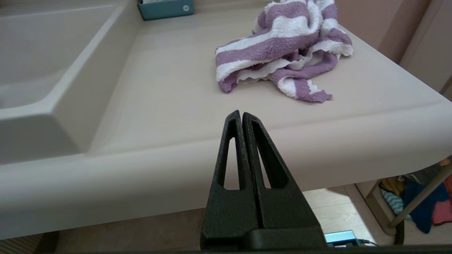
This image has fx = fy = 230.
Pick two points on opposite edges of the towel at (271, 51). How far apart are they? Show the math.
True size ≈ 18.3 cm
Endpoints: (215, 51), (352, 51)
Size in the image = 352 − 215 = 137 px
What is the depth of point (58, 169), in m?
0.211
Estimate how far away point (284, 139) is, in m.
0.218
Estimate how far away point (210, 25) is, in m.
0.410
